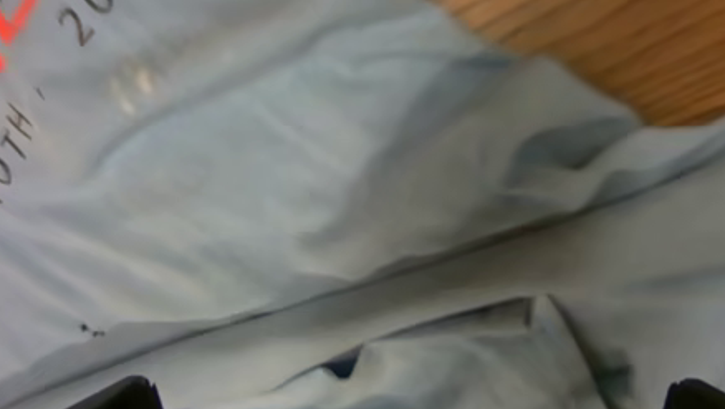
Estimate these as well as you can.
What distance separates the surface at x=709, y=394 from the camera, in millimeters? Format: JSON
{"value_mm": 78}

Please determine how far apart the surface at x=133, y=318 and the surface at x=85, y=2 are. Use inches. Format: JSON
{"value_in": 5.9}

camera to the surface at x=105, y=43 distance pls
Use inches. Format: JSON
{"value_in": 9.3}

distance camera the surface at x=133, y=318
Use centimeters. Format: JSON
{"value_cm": 28.4}

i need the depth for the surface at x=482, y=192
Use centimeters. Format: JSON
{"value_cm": 23.0}

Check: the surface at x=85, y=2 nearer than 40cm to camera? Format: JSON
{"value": true}

